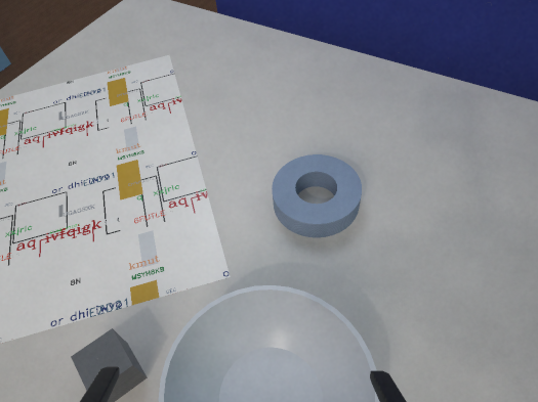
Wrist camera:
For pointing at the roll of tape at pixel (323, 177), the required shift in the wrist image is up.
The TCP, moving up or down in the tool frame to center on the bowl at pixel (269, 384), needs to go 0.078 m down.
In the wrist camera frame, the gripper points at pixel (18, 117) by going up.
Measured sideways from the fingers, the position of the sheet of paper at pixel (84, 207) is 0.141 m left.
